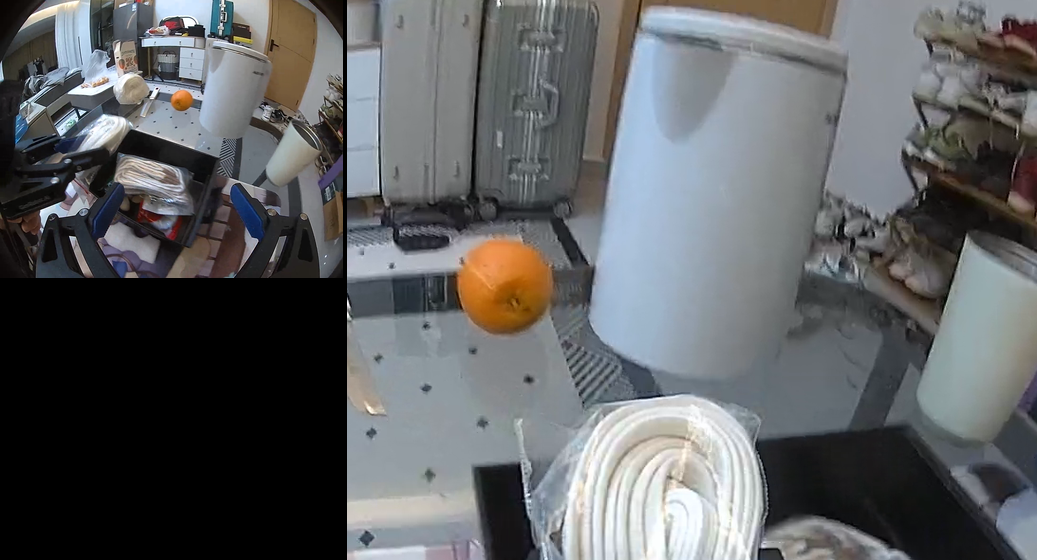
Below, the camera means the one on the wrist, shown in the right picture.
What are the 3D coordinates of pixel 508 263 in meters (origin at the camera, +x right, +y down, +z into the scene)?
(-0.115, -0.014, 0.357)

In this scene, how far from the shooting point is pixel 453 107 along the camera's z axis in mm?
1626

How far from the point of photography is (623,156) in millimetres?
359

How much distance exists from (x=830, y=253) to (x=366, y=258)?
1287 mm

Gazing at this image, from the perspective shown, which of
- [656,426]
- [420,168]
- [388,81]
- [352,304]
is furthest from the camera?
[420,168]

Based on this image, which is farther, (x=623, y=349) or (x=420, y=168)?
(x=420, y=168)

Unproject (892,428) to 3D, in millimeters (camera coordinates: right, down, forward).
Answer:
(84, 58, 226)

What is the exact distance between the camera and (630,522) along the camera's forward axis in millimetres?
109

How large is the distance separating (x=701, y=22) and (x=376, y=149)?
1638 mm

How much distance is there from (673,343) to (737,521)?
10.25 inches

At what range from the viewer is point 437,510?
229 mm

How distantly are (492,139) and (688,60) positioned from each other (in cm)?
157.6

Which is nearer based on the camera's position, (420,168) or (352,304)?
(352,304)

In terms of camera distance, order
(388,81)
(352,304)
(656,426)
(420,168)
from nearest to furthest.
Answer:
1. (656,426)
2. (352,304)
3. (388,81)
4. (420,168)

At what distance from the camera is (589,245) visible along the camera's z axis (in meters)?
1.740

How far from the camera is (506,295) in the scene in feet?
1.143

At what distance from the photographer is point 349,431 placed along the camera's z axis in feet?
0.860

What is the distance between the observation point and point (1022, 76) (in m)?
1.414

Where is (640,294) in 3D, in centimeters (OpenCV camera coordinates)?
(-3.2, 0.9, 37.0)

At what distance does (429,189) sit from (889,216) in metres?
1.511

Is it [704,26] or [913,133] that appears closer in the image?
[704,26]

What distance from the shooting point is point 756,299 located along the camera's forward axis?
0.372 meters

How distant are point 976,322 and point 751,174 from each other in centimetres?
16.2
